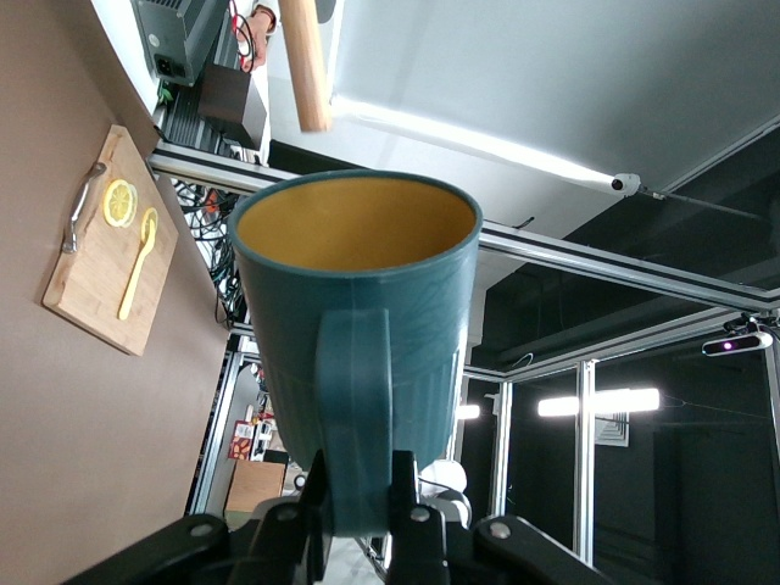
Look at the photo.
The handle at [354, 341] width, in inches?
0.7 in
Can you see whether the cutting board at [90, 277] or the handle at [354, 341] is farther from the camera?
the cutting board
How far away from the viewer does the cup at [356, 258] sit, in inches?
7.6 in
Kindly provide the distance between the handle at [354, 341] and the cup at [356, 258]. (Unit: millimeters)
82 mm
